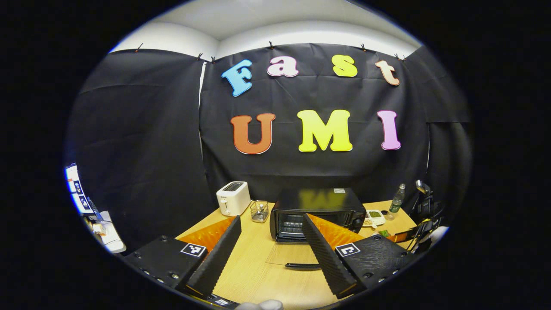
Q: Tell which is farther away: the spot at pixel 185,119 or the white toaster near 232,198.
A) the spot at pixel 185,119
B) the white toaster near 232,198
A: A) the spot at pixel 185,119
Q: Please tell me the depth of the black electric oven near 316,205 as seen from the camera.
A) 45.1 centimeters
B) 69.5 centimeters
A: A) 45.1 centimeters
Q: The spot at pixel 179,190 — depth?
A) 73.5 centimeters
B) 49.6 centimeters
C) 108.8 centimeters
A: A) 73.5 centimeters
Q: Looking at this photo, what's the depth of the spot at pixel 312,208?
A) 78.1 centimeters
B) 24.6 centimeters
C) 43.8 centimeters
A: C) 43.8 centimeters
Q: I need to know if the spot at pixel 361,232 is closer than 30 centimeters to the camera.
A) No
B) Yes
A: A) No
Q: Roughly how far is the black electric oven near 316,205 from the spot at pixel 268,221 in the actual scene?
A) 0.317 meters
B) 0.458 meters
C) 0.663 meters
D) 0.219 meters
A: A) 0.317 meters
